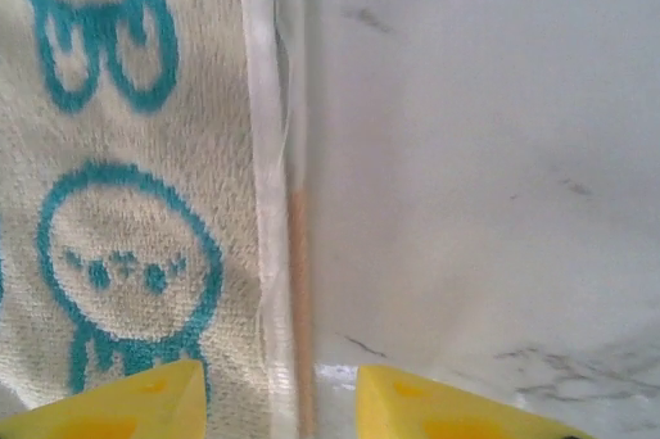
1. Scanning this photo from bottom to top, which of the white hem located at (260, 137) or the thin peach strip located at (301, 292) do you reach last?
the white hem
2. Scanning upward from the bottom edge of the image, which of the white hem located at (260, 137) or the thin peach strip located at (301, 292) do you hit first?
the thin peach strip
